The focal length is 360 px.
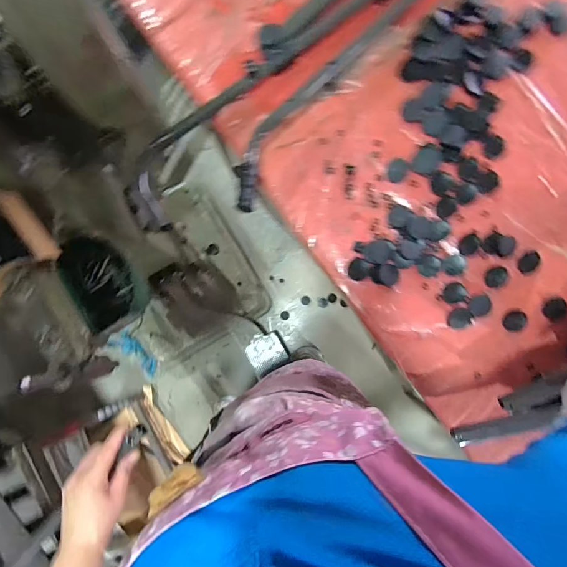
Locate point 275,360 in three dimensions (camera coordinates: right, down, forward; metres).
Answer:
(-0.028, 0.269, 1.207)

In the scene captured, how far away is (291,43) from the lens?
1.937 ft

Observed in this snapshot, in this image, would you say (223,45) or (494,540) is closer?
(494,540)

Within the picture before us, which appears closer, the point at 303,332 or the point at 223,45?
the point at 223,45

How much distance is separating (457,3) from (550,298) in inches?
18.18

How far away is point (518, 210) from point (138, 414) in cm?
118.3

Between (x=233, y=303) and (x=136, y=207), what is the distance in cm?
47.1

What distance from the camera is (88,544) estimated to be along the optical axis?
0.373 m

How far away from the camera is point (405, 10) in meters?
0.590

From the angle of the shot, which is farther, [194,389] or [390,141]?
[194,389]

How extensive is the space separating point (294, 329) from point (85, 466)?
1.008 meters

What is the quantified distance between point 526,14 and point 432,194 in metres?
0.298

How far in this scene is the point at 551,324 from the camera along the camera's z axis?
0.539m

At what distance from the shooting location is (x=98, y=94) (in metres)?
0.466

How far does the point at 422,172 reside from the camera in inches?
22.56

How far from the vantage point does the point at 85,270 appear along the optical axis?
0.609 metres

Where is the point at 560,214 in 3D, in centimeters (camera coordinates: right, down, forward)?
(42.2, -10.0, 56.2)

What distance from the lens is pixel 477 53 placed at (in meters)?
0.577

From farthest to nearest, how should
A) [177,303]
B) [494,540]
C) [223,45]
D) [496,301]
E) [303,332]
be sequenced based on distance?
1. [303,332]
2. [177,303]
3. [223,45]
4. [496,301]
5. [494,540]

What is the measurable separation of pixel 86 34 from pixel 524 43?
1.949 feet

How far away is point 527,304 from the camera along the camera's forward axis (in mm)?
548

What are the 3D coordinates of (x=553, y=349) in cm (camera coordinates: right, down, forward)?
(41.3, 10.5, 53.6)

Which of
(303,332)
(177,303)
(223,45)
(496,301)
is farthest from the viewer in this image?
(303,332)
